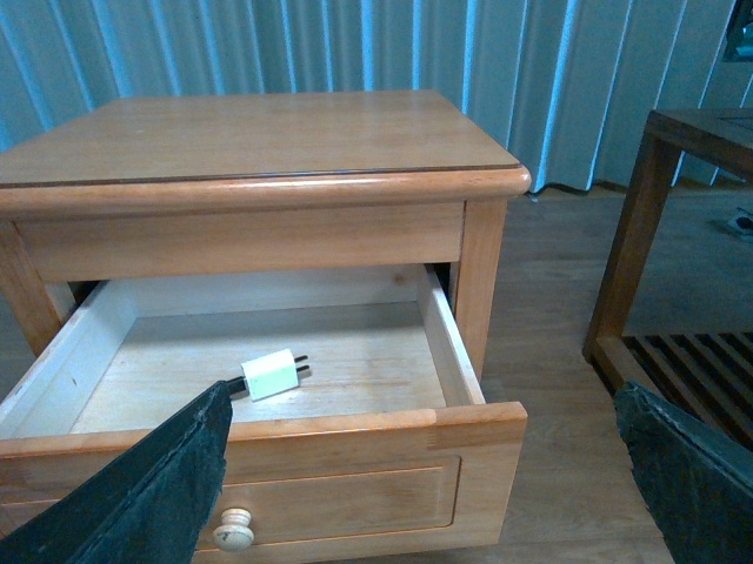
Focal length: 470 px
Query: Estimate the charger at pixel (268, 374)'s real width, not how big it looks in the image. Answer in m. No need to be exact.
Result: 0.04 metres
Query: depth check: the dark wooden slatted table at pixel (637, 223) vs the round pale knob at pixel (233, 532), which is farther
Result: the dark wooden slatted table
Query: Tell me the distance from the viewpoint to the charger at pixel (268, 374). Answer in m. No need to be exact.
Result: 0.44 metres
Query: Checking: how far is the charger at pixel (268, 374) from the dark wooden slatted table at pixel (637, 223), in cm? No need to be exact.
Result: 68 centimetres
